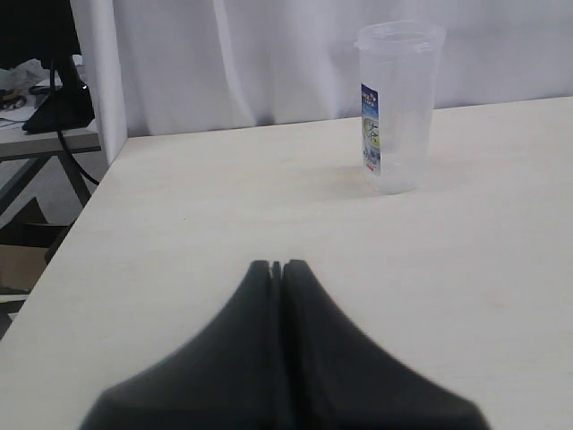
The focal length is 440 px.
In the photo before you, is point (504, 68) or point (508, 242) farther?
point (504, 68)

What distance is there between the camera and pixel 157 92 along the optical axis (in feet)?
2.133

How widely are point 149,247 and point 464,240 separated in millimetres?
312

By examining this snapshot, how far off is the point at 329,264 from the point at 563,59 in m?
0.506

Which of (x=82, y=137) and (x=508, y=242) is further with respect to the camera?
(x=82, y=137)

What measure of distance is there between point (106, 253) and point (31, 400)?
0.162m

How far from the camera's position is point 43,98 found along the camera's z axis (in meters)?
0.928

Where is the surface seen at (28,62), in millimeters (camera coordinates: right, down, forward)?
(-584, -302, 1014)

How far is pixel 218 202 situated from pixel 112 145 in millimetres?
233

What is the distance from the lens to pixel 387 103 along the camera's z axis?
0.441m

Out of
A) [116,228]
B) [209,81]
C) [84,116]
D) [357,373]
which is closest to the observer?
[357,373]

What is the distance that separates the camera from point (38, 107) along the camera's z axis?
0.876 metres

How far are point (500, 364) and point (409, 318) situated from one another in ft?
0.223

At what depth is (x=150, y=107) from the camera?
2.177 feet

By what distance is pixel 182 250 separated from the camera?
449 mm

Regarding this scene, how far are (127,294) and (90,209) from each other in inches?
6.84

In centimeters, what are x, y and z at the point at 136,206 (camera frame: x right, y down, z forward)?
(-17.7, 1.4, 52.6)

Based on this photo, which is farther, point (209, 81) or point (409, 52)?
point (209, 81)

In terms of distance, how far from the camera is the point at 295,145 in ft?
2.035

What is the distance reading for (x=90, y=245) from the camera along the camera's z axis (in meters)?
0.472

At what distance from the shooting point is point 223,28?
1.956 feet

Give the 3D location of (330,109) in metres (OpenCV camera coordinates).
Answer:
(0.070, -0.130, 0.674)

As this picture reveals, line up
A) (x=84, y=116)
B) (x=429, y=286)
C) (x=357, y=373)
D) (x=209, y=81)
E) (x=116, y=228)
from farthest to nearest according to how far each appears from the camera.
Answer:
1. (x=84, y=116)
2. (x=209, y=81)
3. (x=116, y=228)
4. (x=429, y=286)
5. (x=357, y=373)
